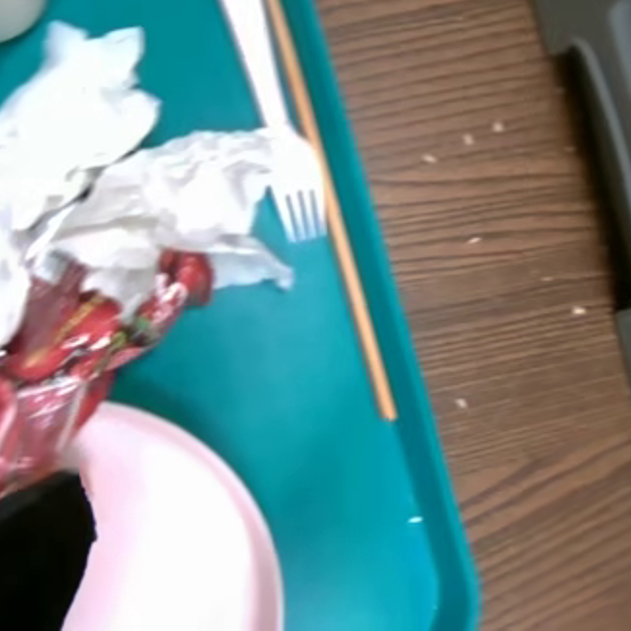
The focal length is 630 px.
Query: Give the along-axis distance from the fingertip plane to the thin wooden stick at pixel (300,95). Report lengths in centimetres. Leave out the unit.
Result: 24.9
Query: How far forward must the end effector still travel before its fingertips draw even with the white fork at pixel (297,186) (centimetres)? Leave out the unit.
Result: 22.2
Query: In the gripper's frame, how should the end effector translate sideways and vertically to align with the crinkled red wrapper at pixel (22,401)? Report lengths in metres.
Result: left: 0.129 and down: 0.062
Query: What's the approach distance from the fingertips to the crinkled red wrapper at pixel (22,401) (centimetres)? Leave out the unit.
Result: 10.8
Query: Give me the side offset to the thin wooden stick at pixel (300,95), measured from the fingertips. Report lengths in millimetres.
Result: left: 44
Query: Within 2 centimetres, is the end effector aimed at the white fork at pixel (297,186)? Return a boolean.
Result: false
